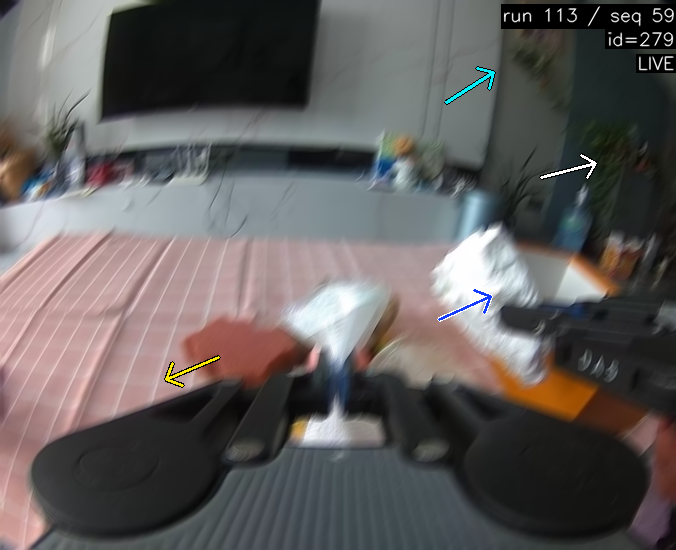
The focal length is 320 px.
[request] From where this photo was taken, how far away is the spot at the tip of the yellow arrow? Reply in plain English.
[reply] In this image, the depth of the spot at the tip of the yellow arrow is roughly 285 millimetres.
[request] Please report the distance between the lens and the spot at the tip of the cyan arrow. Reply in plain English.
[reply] From the look of it, the spot at the tip of the cyan arrow is 1537 millimetres from the camera.
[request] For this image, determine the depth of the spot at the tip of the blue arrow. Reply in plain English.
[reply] The z-distance from the camera to the spot at the tip of the blue arrow is 178 millimetres.
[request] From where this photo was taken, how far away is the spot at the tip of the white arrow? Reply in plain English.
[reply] The z-distance from the camera to the spot at the tip of the white arrow is 1852 millimetres.
